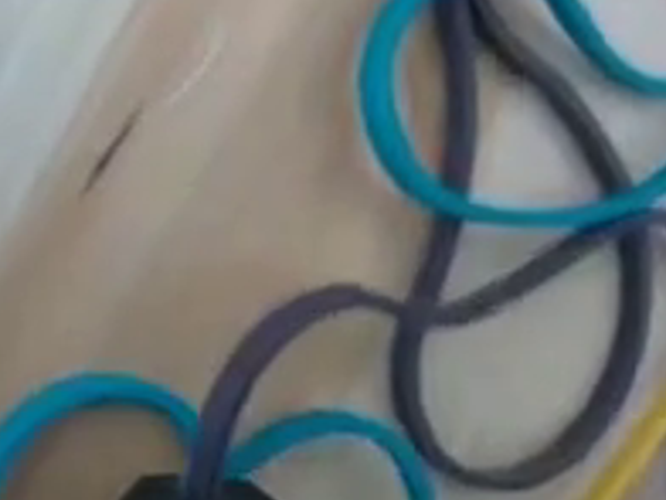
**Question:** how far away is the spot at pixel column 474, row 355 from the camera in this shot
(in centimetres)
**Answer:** Somewhere near 13.2 cm.

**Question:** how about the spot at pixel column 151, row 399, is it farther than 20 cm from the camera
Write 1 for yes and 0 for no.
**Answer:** 0

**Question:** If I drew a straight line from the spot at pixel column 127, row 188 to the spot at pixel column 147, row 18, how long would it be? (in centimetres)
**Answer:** About 1.6 cm, straight-line.

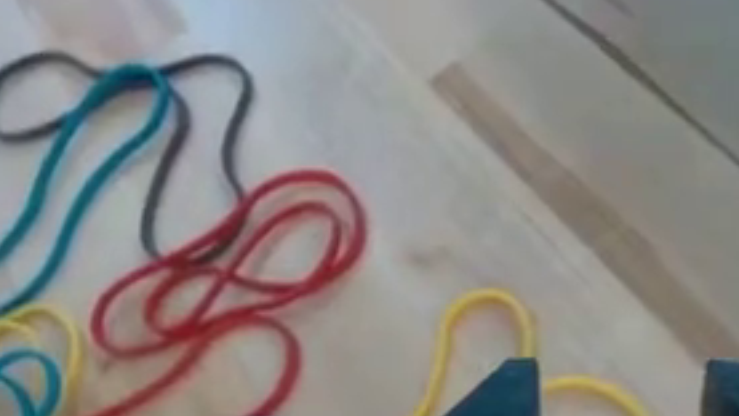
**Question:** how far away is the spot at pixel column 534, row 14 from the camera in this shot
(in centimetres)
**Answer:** Somewhere near 26.1 cm.

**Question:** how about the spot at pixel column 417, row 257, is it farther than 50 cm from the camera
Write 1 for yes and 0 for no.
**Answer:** 0

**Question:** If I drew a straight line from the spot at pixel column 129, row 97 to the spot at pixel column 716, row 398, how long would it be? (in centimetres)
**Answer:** About 24.3 cm, straight-line.

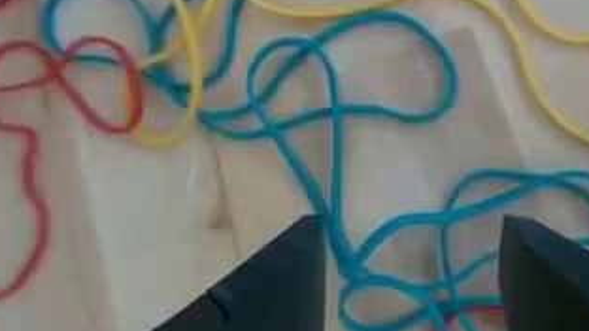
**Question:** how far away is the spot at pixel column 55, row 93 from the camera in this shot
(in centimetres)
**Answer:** Somewhere near 21.8 cm.

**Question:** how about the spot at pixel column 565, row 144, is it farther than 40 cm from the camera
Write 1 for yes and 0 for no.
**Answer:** 0

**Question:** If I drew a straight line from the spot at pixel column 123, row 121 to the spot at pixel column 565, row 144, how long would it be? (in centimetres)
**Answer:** About 13.9 cm, straight-line.

